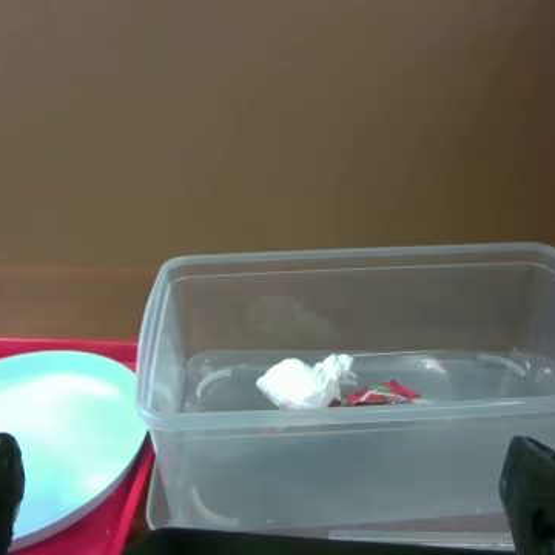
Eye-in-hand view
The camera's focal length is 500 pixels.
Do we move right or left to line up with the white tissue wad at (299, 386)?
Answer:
right
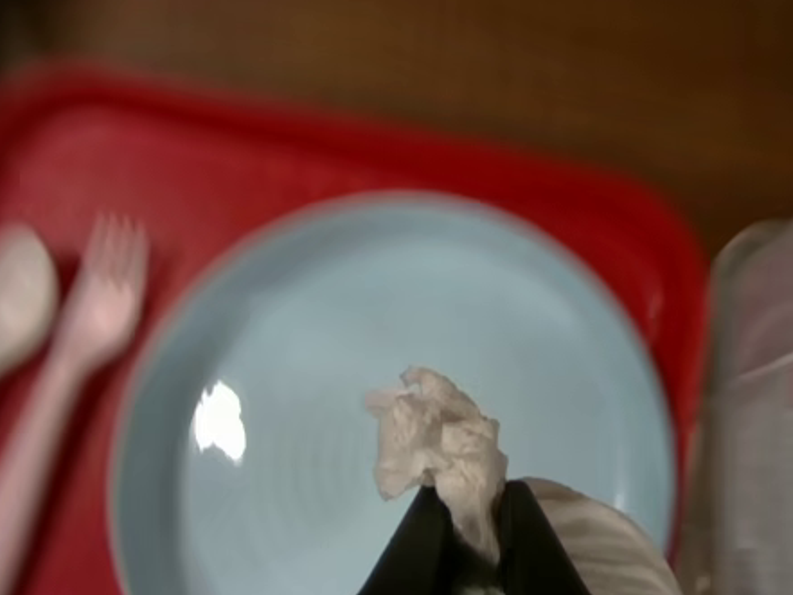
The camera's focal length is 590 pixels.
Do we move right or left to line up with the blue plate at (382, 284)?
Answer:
left
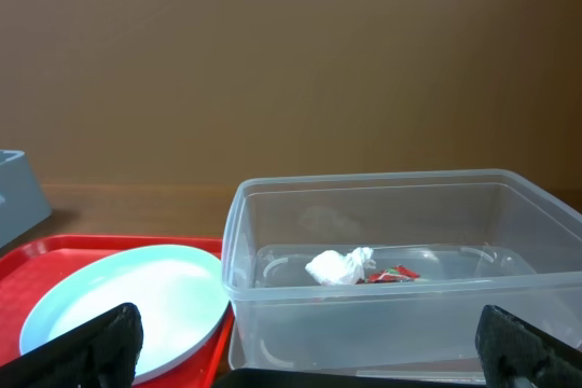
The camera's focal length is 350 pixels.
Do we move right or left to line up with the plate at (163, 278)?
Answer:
left
